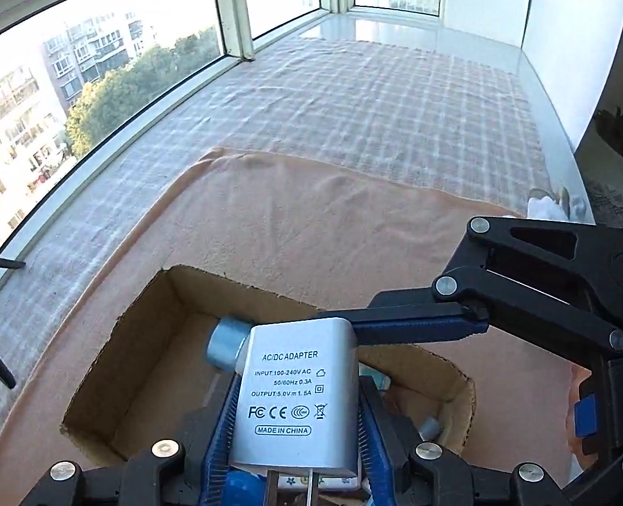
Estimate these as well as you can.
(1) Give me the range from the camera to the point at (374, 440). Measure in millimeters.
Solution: 82 millimeters
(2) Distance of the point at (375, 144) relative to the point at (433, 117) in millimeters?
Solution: 152 millimeters
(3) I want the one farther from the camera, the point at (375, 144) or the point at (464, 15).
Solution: the point at (464, 15)
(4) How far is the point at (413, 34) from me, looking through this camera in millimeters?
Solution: 966 millimeters
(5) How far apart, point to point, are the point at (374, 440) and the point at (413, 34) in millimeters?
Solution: 1217 millimeters
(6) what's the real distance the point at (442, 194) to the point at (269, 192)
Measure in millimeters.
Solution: 213 millimeters
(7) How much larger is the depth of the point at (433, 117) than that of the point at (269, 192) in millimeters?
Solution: 127 millimeters
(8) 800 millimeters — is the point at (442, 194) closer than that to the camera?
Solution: yes
